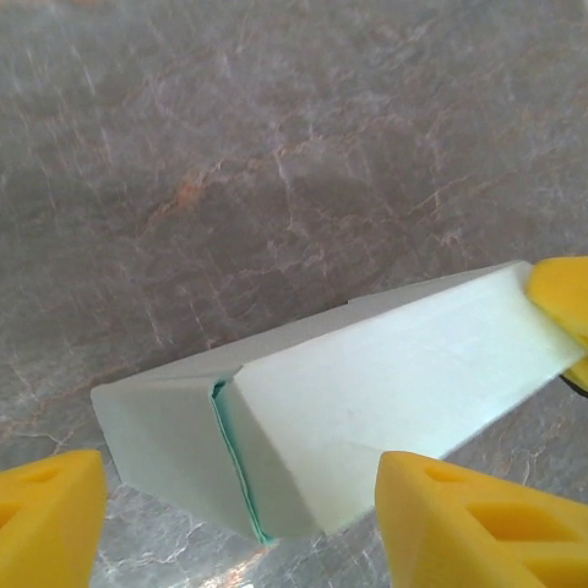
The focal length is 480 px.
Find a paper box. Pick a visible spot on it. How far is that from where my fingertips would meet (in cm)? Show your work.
Where the fingertips would meet: pixel (240, 473), depth ≈ 9.4 cm
Paper box: pixel (260, 434), depth ≈ 10.6 cm
Forward = object depth - fingertip depth = 10.6 - 9.4 = 1.2 cm
Right of the fingertips ≈ 0.5 cm
Down from the fingertips ≈ -0.4 cm
Straight-line distance = √(forward² + right² + down²) = √(1.2² + 0.5² + (-0.4)²) = 1.4 cm
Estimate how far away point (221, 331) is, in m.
0.229
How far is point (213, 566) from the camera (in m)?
0.209
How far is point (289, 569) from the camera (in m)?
0.229
